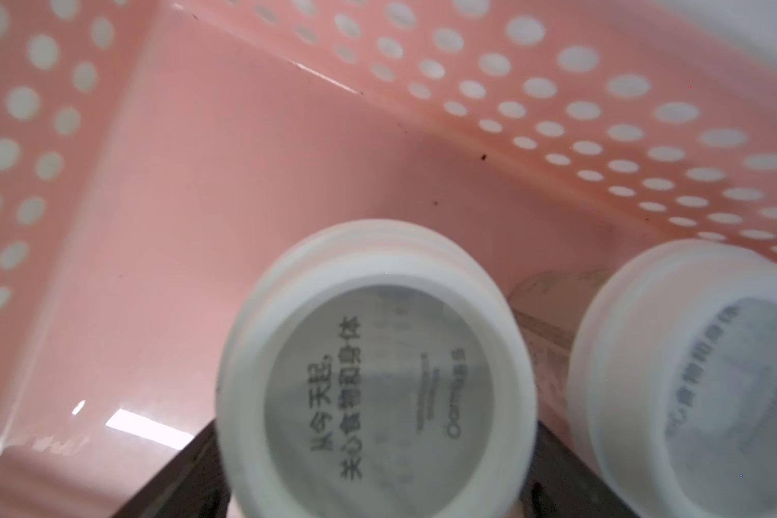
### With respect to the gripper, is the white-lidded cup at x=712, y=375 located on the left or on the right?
Right.

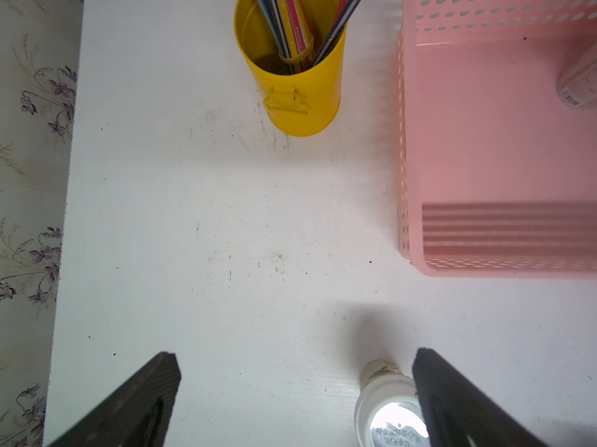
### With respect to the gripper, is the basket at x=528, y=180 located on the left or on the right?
Right.

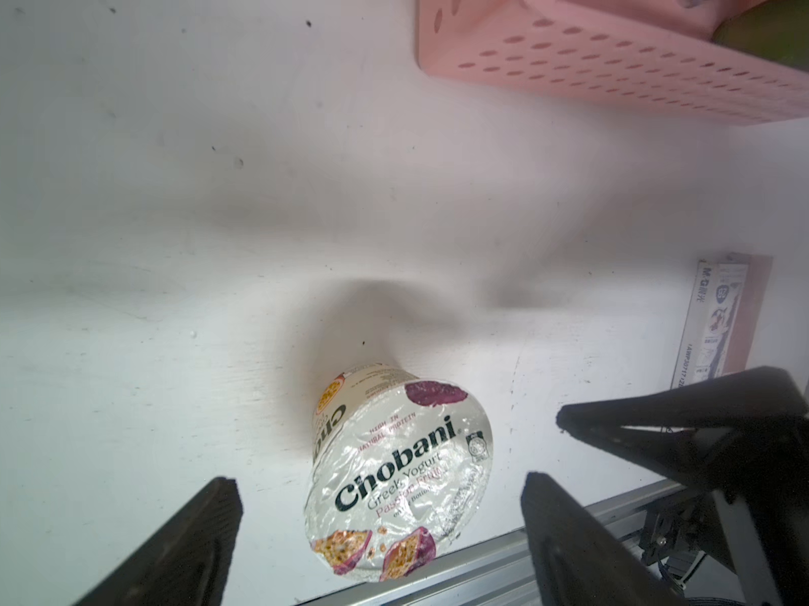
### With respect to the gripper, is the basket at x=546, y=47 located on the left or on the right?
Right.

